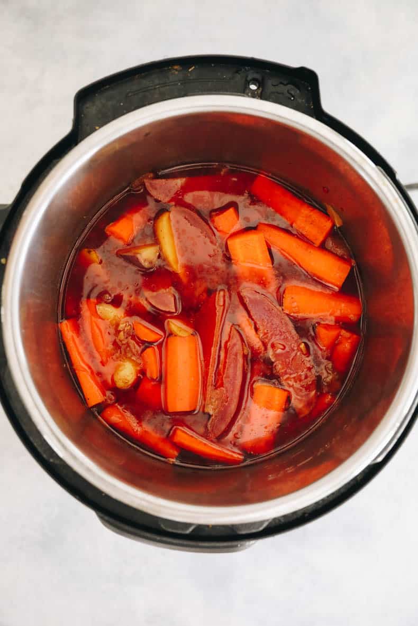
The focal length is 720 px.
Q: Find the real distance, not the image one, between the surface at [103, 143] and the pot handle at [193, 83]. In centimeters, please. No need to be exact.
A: 7 cm
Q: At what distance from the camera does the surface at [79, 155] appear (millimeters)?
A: 416 mm
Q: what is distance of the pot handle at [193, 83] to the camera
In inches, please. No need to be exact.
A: 17 in
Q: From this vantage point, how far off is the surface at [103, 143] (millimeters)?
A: 419 mm
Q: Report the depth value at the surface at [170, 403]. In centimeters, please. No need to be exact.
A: 46 cm
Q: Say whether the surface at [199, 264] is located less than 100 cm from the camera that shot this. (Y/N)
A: Y
